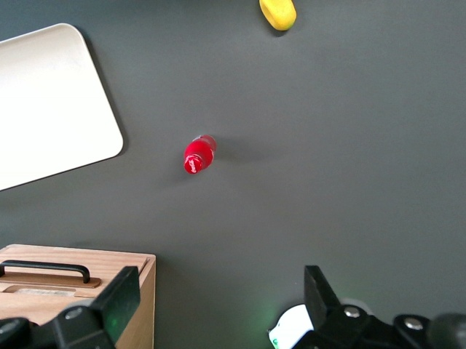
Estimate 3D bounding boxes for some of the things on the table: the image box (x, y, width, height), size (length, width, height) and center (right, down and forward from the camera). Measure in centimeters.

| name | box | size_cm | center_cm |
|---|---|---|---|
| red bottle | [184, 135, 32, 39] | [5.2, 4.8, 13.9] | [-5.9, -4.3, 52.9] |

